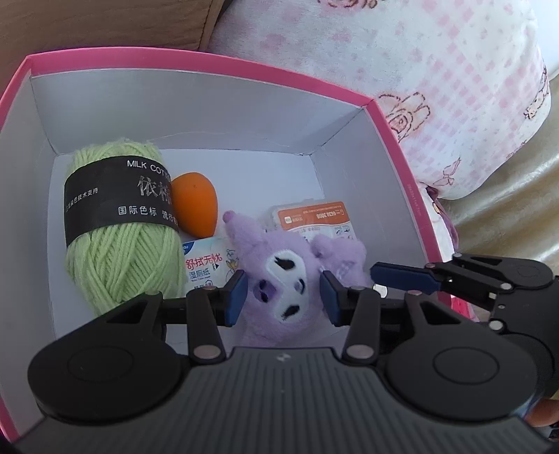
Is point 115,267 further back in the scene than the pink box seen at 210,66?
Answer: No.
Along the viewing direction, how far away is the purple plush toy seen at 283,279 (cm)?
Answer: Roughly 14.3cm.
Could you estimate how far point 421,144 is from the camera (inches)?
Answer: It's roughly 12.3in from the lens.
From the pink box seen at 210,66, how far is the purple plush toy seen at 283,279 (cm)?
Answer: ~14.1cm
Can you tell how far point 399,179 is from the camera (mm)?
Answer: 211mm from the camera.
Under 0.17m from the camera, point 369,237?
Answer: No.
